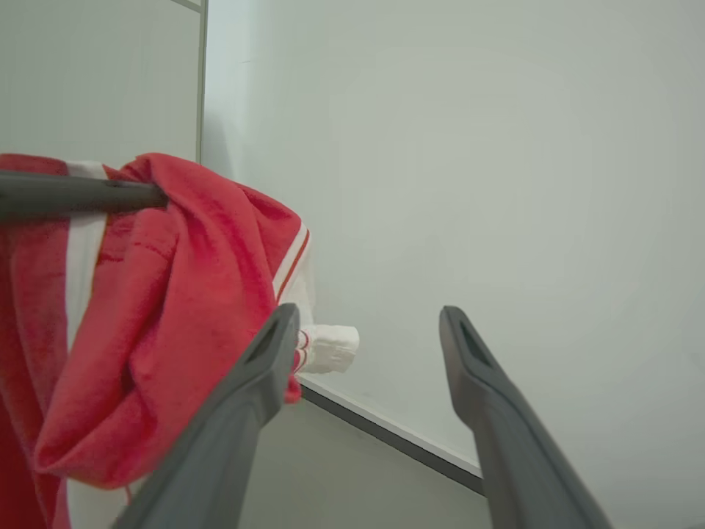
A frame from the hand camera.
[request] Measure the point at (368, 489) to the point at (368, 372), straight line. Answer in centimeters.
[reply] 25.6 centimetres.
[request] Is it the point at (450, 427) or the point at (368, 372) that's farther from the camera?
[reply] The point at (368, 372).
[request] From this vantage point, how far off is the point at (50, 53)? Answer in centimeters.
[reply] 54.6 centimetres.
